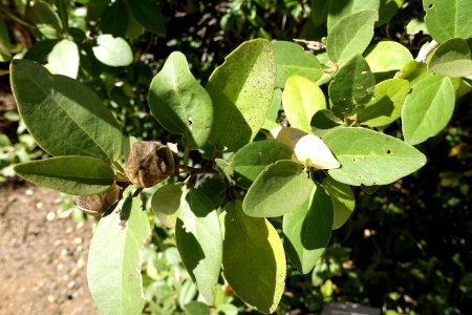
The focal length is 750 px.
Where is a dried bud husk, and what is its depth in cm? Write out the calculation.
Position in the image: (149, 163)
Edges: (126, 172), (171, 154)
Span in pixels = sqrt((171 - 126)^2 + (172 - 154)^2) = 48 px
Real span: about 2.5 cm
Depth = focal length * real span / span in pixels = 750 * 2.5 / 48 = 39.1 cm
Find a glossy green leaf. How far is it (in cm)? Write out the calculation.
Position in the image: (199, 240)
Edges: (193, 189), (210, 303)
Span in pixels = sqrt((210 - 193)^2 + (303 - 189)^2) = 115 px
Real span: about 6.4 cm
Depth = focal length * real span / span in pixels = 750 * 6.4 / 115 = 41.7 cm
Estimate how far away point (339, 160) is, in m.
0.41
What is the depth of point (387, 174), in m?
0.39
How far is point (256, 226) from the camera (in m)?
0.44
